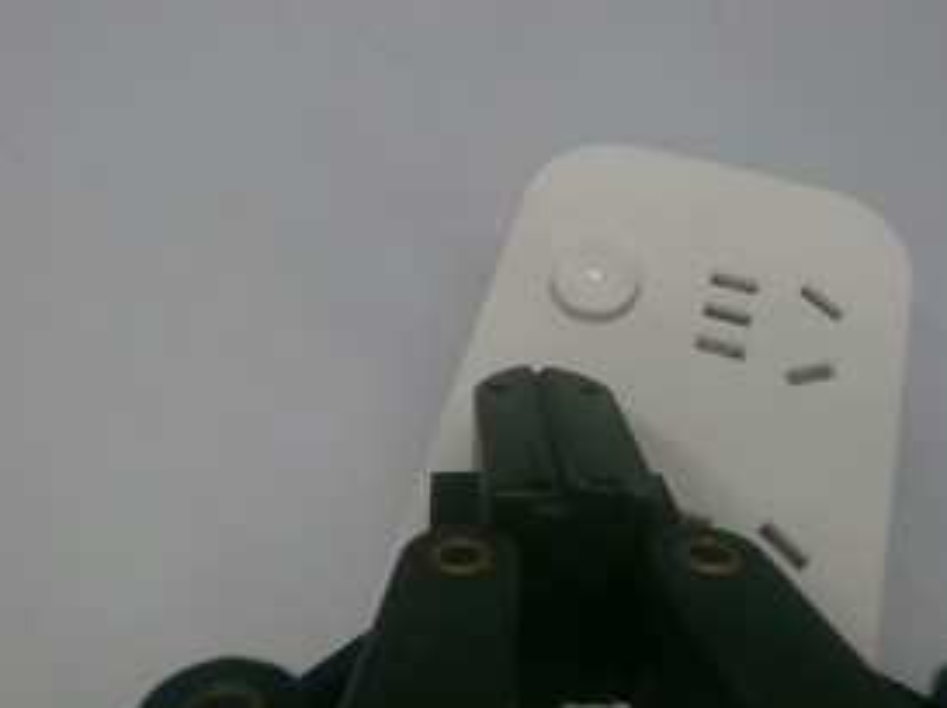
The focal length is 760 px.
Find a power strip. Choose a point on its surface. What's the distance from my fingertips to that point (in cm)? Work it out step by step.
Where the fingertips would meet: at (513, 428), depth ~ 11.2 cm
Power strip: at (702, 282), depth ~ 12.4 cm
Ahead = object depth - fingertip depth = 12.4 - 11.2 = 1.2 cm
Right of the fingertips ~ 3.2 cm
Down from the fingertips ~ -2.3 cm
Straight-line distance = sqrt(ahead**2 + right**2 + down**2) = sqrt(1.2**2 + 3.2**2 + (-2.3)**2) = 4.1 cm
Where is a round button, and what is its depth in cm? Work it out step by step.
Position in the image: (594, 272)
Edges: (553, 281), (636, 281)
Span in pixels = 636 - 553 = 83 px
Physical span ~ 1.4 cm
Distance from the camera = focal length * physical span / span in pixels = 760 * 1.4 / 83 = 12.8 cm
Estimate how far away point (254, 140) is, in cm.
18.4
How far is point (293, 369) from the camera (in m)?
0.16
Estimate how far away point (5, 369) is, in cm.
15.9
